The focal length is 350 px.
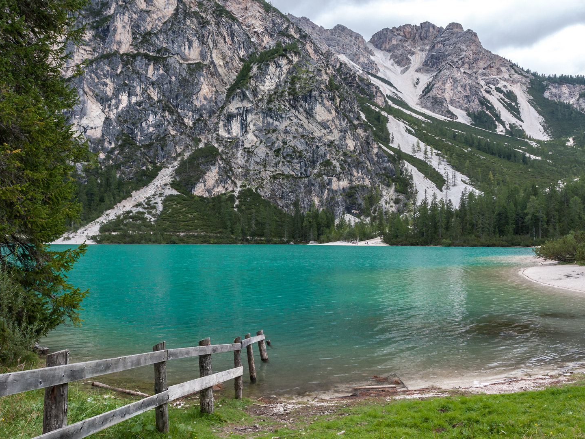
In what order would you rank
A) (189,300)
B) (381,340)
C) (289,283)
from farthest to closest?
1. (289,283)
2. (189,300)
3. (381,340)

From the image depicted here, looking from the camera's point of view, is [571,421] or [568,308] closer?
[571,421]

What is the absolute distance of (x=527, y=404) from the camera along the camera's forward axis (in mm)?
9547

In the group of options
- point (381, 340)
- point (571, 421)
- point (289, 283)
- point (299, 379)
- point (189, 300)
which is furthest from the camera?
point (289, 283)

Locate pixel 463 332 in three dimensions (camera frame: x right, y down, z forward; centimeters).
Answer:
(1080, 714, 2232)

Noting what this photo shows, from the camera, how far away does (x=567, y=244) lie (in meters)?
55.1

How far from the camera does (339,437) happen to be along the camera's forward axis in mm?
8467

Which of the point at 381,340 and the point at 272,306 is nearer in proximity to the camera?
the point at 381,340

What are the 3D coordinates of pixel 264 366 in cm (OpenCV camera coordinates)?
(-136, 711, 1673)

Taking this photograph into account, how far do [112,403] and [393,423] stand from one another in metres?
7.29

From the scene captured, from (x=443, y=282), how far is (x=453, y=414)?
39236 millimetres

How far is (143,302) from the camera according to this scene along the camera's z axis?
32.9 meters

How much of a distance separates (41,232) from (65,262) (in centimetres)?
128

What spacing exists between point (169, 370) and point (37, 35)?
589 inches

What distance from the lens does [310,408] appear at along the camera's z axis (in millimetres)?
11593

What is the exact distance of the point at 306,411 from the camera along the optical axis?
11276 mm

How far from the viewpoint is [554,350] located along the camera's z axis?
18.1m

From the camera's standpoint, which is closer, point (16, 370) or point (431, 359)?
point (16, 370)

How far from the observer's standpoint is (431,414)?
374 inches

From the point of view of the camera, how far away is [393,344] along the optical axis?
19.8 metres

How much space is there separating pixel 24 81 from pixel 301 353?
17.0 metres

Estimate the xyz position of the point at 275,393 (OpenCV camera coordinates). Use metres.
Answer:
(-0.68, 6.83, 13.60)

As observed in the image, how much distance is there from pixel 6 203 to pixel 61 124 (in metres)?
3.67
